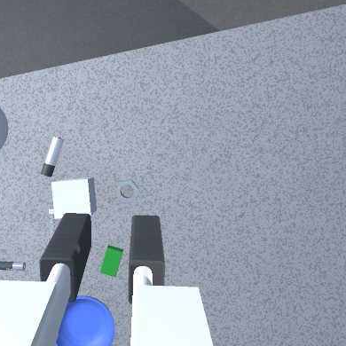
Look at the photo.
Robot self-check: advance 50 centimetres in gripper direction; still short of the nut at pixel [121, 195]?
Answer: No.
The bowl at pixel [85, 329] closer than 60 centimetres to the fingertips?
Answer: Yes.
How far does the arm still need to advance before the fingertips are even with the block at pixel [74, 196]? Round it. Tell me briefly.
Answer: Roughly 25 centimetres ahead of the tips.
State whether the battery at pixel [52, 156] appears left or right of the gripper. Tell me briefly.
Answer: The battery at pixel [52, 156]? left.
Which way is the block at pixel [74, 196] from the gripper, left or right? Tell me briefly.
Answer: Should be left.
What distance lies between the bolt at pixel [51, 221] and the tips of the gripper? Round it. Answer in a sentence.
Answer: The gap is 32 centimetres.
